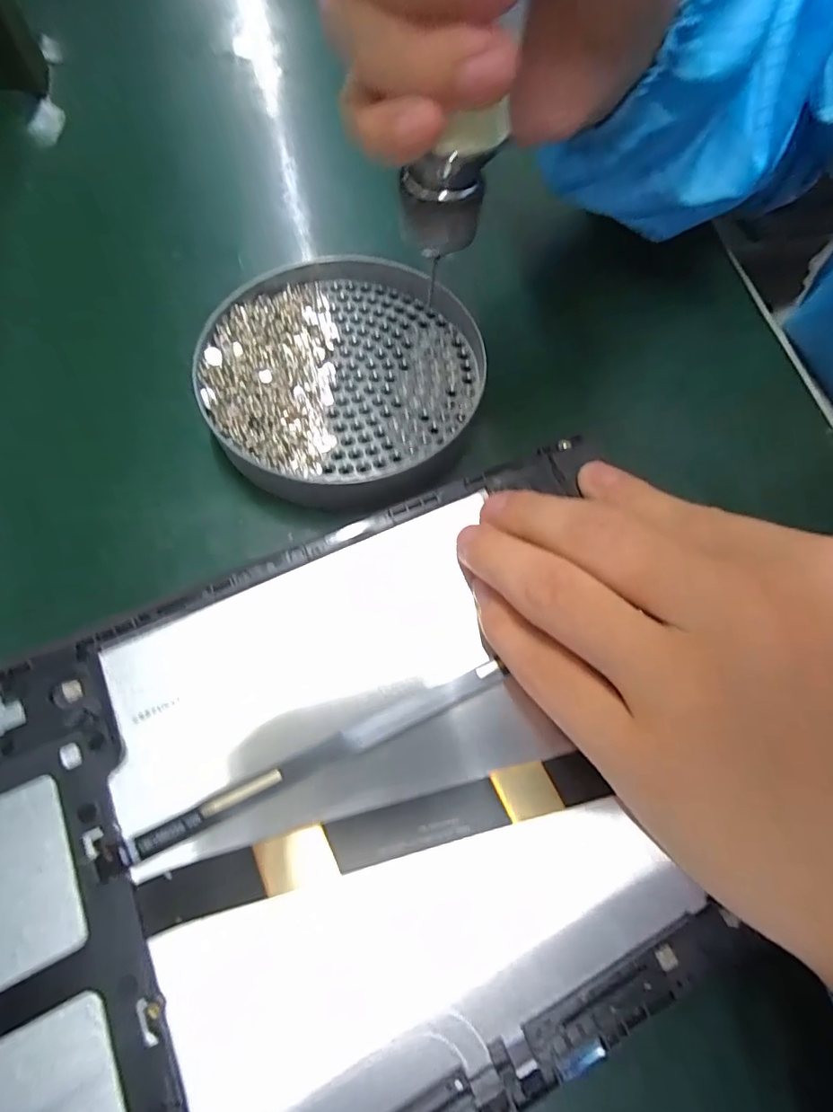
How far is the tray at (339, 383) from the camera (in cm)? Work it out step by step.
Opposite edges: (192, 381), (486, 381)
Real size ≈ 12.3 cm
Size in the image = 486 - 192 = 294 px
Focal length ≈ 520 px
Distance from the camera = focal length · real size / size in the image = 520 · 12.3 / 294 = 21.8 cm
